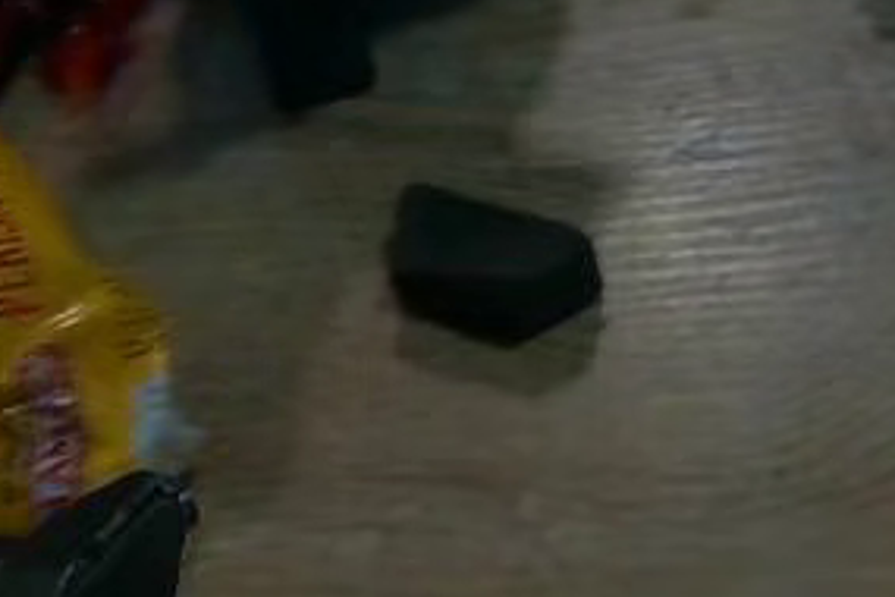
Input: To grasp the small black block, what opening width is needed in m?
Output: The width across the small black block works out to 0.019 m.
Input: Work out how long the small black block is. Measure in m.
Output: Physically, the small black block is about 0.032 m in length.
